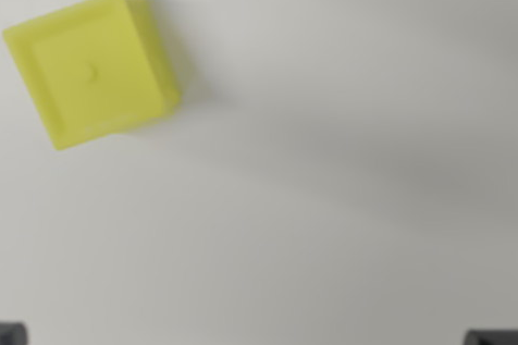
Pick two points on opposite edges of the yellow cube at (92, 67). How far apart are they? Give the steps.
Actual size ≈ 5.5 cm
Edge pixels: (70, 6), (117, 132)
Size in pixels = √((117 - 70)² + (132 - 6)²) = 134 px
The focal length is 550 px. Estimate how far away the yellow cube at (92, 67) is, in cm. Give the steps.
Depth = focal length · actual size / size in pixels = 550 · 5.5 / 134 = 22.6 cm
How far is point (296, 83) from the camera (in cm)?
29.1
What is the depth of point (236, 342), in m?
0.332
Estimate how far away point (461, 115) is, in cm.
29.5
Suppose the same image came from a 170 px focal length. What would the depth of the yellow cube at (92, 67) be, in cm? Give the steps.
Depth = focal length · actual size / size in pixels = 170 · 5.5 / 134 = 7.0 cm
